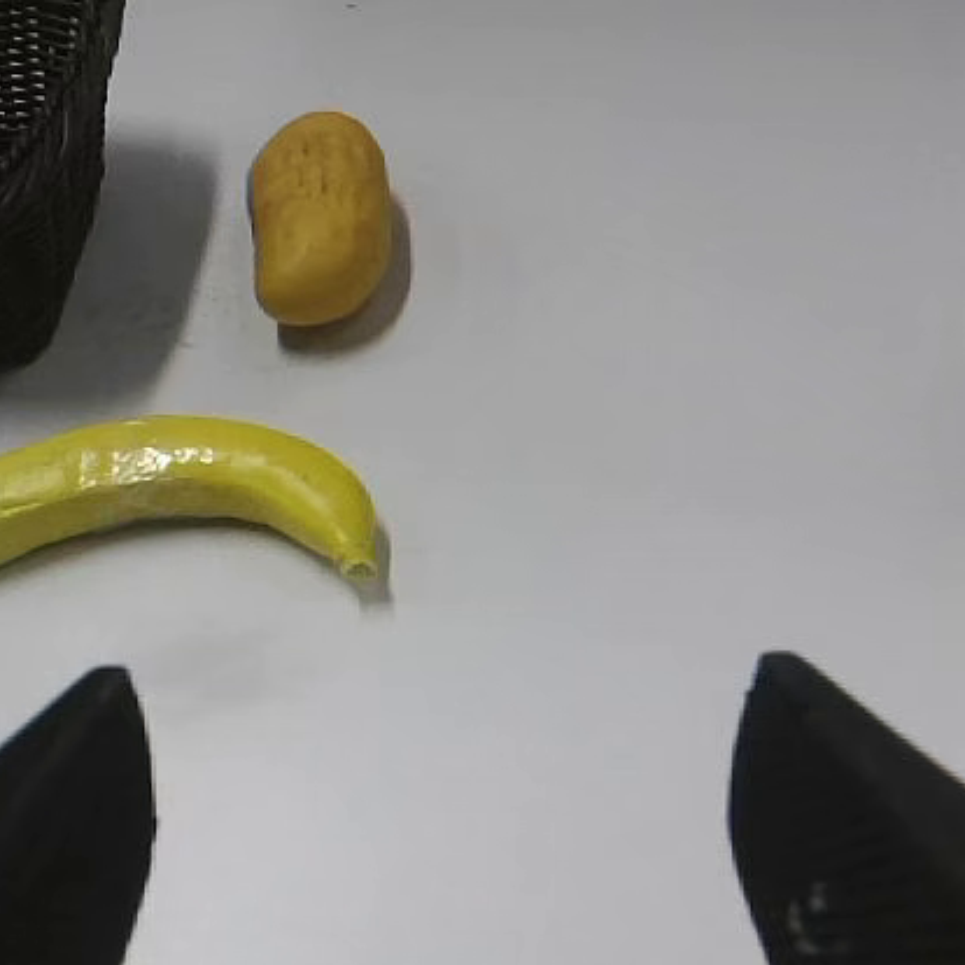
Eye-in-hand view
1. how far left or right do the fingers have to go to be in line with the banana
I need it in millimetres. Use a full sentence.
To be in line with the banana, the fingertips should slide 115 millimetres to the left.
2. Is my end effector aligned on the orange fruit inside 20 millimetres?
no
3. How much more must the gripper move forward for its fingers to be level with the banana? I need it in millimetres. Use a full sentence.
The banana lies ahead of the gripper tips, along the gripper axis, by 288 millimetres.
